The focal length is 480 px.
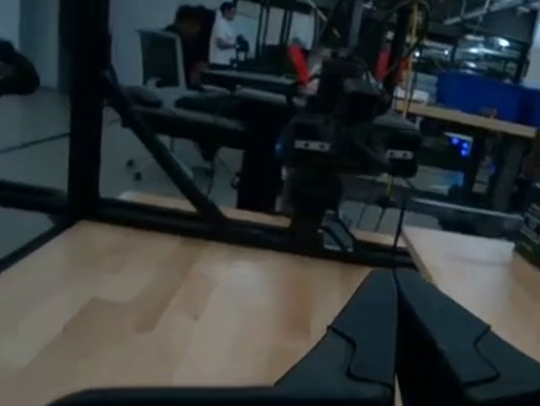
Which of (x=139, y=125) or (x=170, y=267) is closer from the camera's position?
(x=170, y=267)

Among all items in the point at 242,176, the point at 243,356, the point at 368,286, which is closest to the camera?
the point at 368,286

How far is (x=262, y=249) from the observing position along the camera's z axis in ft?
2.642

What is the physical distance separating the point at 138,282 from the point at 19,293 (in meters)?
0.127

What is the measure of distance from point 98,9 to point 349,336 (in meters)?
0.769

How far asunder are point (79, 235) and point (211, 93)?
2.240ft

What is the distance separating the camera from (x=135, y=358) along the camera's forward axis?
0.494 meters

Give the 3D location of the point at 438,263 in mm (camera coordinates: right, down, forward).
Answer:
(165, 59, 449)

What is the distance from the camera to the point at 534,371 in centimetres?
5.7

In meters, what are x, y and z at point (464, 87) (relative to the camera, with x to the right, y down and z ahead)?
(1.080, -0.645, 2.519)

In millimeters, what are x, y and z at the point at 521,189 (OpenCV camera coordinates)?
(1444, -76, 2549)

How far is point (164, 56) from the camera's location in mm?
3189

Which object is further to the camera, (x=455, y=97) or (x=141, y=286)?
(x=455, y=97)

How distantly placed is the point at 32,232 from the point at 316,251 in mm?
439

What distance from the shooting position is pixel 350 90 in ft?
1.967

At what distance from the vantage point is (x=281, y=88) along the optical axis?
4.208ft

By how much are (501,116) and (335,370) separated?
9.205 ft

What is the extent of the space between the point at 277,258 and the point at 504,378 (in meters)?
0.730

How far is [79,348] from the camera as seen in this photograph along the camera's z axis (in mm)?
500

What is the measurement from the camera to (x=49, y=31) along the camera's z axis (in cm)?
543.4

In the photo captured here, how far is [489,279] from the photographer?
42.9cm

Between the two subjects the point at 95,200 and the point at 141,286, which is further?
the point at 95,200

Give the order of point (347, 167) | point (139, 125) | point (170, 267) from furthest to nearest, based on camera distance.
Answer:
point (139, 125) > point (170, 267) > point (347, 167)
